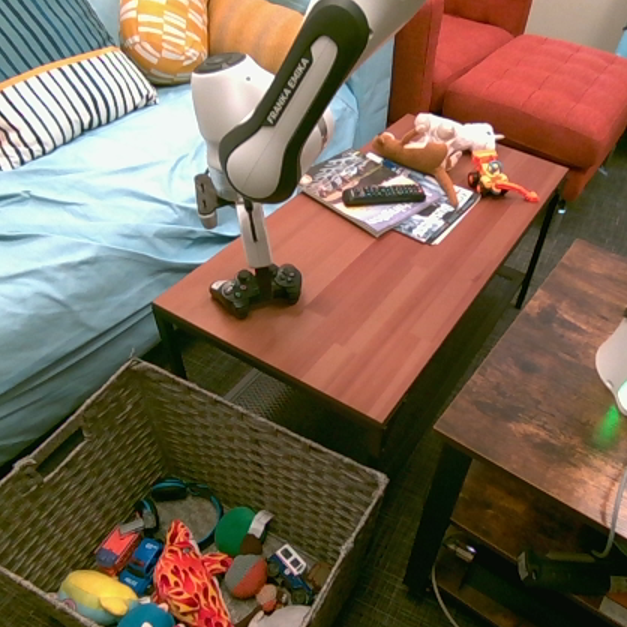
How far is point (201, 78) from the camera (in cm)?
71.3
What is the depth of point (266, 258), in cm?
83.2
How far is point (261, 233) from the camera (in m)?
0.807
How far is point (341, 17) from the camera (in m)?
0.565
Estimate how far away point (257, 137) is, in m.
0.653
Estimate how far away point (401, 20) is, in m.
0.595
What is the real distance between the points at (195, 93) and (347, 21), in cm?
25.6
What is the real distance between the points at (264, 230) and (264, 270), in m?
0.105
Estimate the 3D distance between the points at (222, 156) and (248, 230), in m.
0.130
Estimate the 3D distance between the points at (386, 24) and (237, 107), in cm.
23.6
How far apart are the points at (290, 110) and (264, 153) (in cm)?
5.9
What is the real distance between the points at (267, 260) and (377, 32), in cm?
35.1
